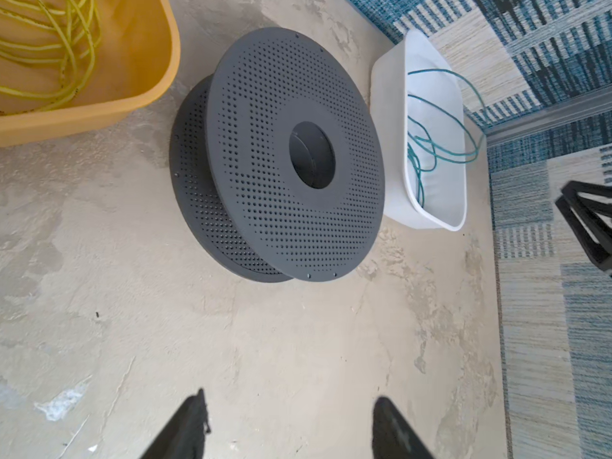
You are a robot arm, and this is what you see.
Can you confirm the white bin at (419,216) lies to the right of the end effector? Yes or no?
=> Yes.
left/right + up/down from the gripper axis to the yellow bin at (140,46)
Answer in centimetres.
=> Left by 10.1 centimetres / up by 9.3 centimetres.
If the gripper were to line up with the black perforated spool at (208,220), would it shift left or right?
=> Left.
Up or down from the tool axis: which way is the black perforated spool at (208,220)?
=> Down.
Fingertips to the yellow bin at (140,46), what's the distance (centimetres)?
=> 24.2 centimetres.
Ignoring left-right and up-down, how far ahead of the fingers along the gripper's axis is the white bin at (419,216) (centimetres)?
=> 30.0 centimetres.
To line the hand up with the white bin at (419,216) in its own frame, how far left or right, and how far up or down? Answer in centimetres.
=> Right by 16.4 centimetres / down by 7.7 centimetres.
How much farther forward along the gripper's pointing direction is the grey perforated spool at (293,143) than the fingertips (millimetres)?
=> 220 millimetres.
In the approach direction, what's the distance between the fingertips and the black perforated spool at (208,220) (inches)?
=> 7.5 inches.
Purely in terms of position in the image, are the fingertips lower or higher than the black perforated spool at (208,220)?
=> Lower.
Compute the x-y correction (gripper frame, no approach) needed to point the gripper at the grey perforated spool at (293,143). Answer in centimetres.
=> Right by 0.7 centimetres / up by 2.4 centimetres.
